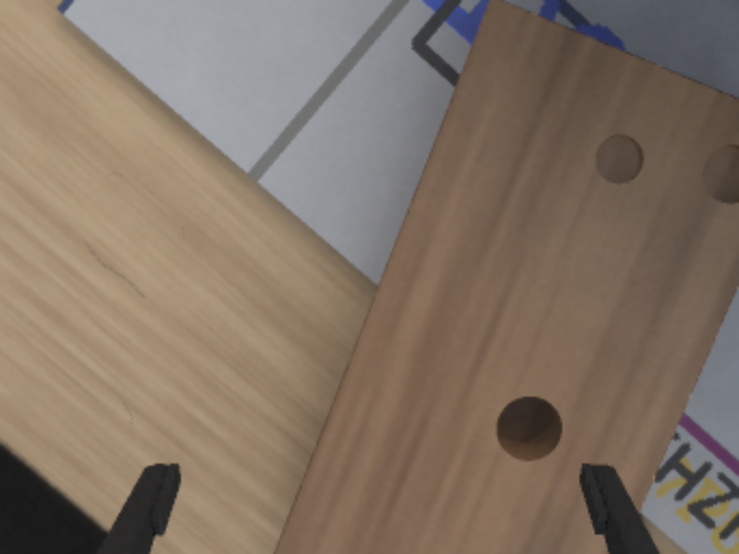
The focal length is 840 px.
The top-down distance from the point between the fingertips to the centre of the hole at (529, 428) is 3 cm.
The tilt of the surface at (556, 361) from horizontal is 0°.
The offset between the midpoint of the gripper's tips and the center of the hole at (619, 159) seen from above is 8 cm.
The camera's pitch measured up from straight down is 5°.
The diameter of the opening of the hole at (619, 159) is 1 cm.
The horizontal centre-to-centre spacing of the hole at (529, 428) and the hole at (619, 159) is 6 cm.
